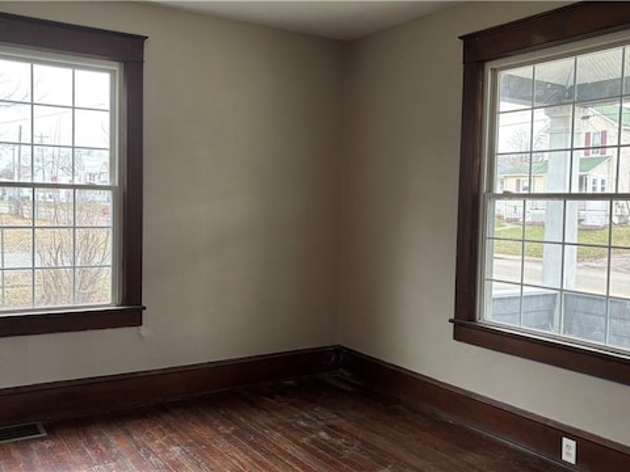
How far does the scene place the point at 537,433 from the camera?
3.46 m

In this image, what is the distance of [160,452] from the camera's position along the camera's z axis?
10.9 feet

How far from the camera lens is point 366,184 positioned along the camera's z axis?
15.7ft

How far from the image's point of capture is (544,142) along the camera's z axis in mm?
3512

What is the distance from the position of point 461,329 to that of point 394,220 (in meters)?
0.99

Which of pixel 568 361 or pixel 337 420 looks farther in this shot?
pixel 337 420

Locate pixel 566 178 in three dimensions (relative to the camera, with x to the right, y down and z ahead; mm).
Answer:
(1420, -323, 3385)

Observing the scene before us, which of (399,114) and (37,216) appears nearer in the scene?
(37,216)

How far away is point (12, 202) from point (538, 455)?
3512 millimetres

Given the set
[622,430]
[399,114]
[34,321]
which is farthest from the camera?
[399,114]

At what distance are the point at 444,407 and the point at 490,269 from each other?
1.00m

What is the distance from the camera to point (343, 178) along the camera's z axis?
198 inches

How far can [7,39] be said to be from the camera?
3.54 m

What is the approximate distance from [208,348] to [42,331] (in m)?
1.18

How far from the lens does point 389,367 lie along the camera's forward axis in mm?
4513

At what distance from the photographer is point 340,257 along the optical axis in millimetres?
5062

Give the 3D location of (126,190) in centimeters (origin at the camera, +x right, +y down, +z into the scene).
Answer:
(-128, -31, 400)

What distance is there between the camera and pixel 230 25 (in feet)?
14.4

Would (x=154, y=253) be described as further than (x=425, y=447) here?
Yes

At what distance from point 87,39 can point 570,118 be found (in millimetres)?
3001

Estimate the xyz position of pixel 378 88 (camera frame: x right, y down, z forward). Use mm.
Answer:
(496, -1153, 4636)

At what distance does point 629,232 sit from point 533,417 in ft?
3.93

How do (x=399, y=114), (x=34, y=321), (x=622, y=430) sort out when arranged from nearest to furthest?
1. (x=622, y=430)
2. (x=34, y=321)
3. (x=399, y=114)
